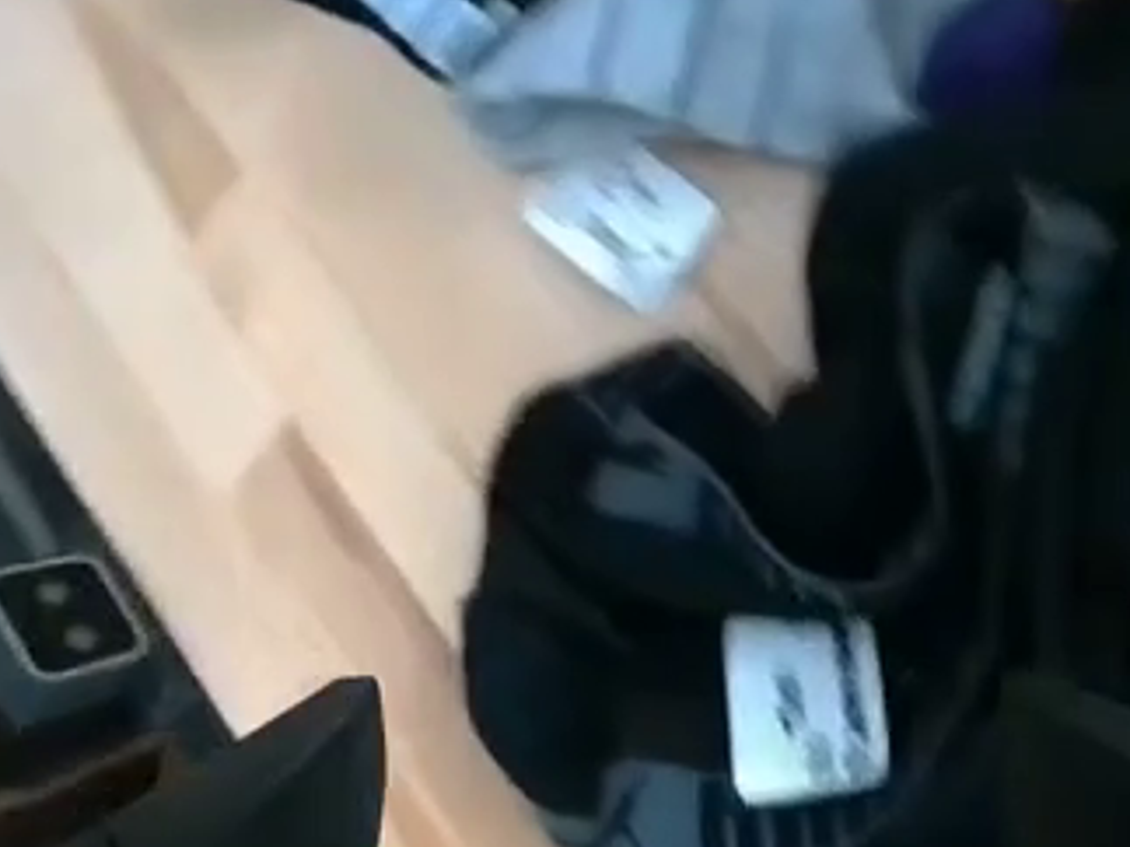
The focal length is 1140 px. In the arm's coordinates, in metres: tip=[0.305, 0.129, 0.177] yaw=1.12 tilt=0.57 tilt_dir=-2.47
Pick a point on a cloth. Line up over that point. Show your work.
Cloth: pixel (949, 498)
Where the gripper would land: (997, 543)
Gap right in the image ≈ -0.010 m
Gap up in the image ≈ 0.007 m
Image right, in the arm's axes = (cos(yaw), sin(yaw)) = (cos(1.12), sin(1.12)) = (0.436, 0.900)
Image up, in the arm's axes = (-sin(yaw), cos(yaw)) = (-0.900, 0.436)
Move = gap right * image right + gap up * image up = -0.010 * (0.436, 0.900) + 0.007 * (-0.900, 0.436) = (-0.011, -0.006) m
Goal = tip + move = (0.305, 0.129) + (-0.011, -0.006) = (0.294, 0.123) m
Distance to move = sqrt((-0.011)^2 + (-0.006)^2) = 0.013 m
Lined up before the move (within 0.02 m)? 0.013 < 0.02, so yes
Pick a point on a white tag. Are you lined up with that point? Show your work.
White tag: pixel (809, 736)
Where the gripper would land: (997, 543)
Gap right in the image ≈ -0.039 m
Gap up in the image ≈ -0.048 m
Image right, in the arm's axes = (cos(yaw), sin(yaw)) = (cos(1.12), sin(1.12)) = (0.436, 0.900)
Image up, in the arm's axes = (-sin(yaw), cos(yaw)) = (-0.900, 0.436)
Move = gap right * image right + gap up * image up = -0.039 * (0.436, 0.900) + (-0.048) * (-0.900, 0.436) = (0.026, -0.056) m
Goal = tip + move = (0.305, 0.129) + (0.026, -0.056) = (0.331, 0.073) m
Distance to move = sqrt(0.026^2 + (-0.056)^2) = 0.062 m
Lined up (within 0.02 m)? 0.062 >= 0.02, so no
